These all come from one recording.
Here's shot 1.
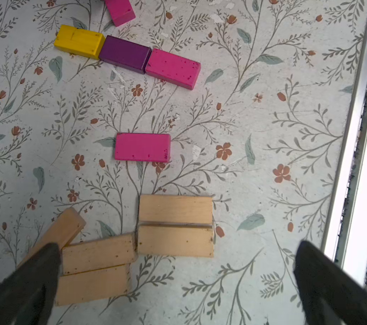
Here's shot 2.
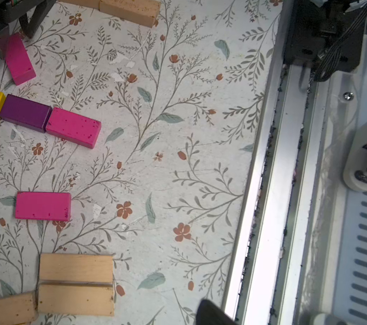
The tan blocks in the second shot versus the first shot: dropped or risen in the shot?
Dropped.

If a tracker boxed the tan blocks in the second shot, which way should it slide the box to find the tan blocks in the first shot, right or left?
Right.

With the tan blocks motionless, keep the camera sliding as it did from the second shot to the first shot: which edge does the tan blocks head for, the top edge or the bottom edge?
The top edge.

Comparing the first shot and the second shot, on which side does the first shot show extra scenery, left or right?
Left.

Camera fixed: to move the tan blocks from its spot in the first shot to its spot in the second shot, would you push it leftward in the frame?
Yes.

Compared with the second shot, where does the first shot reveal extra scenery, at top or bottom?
Bottom.

